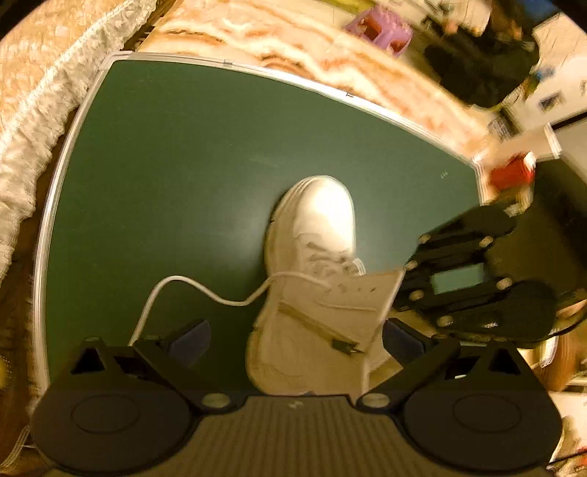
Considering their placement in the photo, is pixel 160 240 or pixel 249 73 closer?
pixel 160 240

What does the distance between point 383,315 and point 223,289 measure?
0.712 ft

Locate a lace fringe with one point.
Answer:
(33,121)

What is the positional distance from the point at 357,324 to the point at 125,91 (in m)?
0.438

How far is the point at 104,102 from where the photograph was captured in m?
0.283

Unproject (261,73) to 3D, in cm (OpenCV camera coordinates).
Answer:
(-6.1, -30.6, 38.9)

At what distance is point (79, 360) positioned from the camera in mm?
64

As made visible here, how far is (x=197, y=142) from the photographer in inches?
13.21

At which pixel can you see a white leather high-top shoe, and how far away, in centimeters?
(315, 235), 30.4 centimeters

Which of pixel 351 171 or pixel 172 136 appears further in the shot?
pixel 351 171

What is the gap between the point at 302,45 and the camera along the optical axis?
45.4 cm

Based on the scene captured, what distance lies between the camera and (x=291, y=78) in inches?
16.16

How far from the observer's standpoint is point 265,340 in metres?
0.296

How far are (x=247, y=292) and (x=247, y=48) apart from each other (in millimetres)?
440

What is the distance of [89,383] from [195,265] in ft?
0.900

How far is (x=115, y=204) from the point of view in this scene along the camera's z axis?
28.5 cm

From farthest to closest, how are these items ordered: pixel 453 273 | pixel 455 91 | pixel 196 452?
pixel 455 91 → pixel 453 273 → pixel 196 452

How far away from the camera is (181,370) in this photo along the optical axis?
7.4 centimetres

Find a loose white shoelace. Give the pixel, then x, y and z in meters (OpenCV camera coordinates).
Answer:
[176, 279], at (-0.146, 0.031, 0.305)

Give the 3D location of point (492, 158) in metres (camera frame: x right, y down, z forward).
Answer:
(0.598, -0.292, 0.644)
